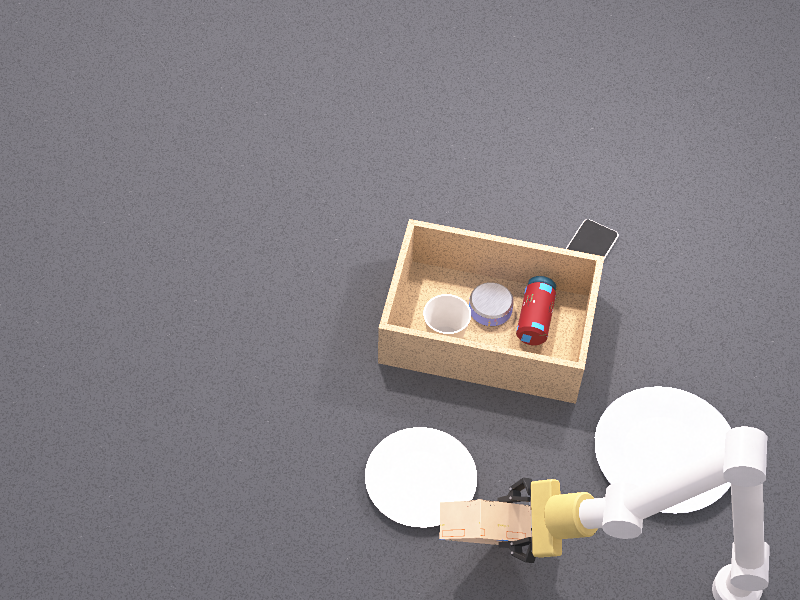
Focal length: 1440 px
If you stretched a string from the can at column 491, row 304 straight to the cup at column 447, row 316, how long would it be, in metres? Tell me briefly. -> ~0.09 m
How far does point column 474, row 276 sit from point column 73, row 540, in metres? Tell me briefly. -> 0.92 m or so.
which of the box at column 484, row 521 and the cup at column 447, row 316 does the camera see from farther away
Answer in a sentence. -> The cup is the farther one.
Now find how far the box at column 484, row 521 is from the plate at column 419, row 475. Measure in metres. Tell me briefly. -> Straight line: 0.27 m.
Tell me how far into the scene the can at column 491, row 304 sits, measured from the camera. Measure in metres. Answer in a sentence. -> That's 2.77 m.
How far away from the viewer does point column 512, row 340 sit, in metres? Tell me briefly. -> About 2.76 m from the camera.
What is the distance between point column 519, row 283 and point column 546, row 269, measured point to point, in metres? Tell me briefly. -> Around 0.08 m, point to point.
